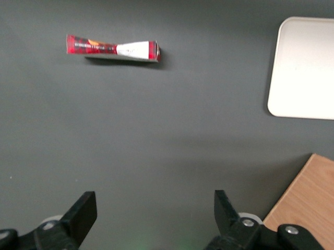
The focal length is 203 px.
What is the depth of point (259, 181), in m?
0.643
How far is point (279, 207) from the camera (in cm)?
62.4
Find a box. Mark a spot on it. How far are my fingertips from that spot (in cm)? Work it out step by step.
Where the fingertips would meet: pixel (153, 192), depth ≈ 16.3 cm
Box: pixel (112, 48), depth ≈ 46.0 cm
Ahead = object depth − fingertip depth = 46.0 − 16.3 = 29.7 cm
Right of the fingertips ≈ -11.6 cm
Down from the fingertips ≈ -23.3 cm
Straight-line distance = √(ahead² + right² + down²) = √(29.7² + (-11.6)² + (-23.3)²) = 39.5 cm
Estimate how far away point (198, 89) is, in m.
0.585
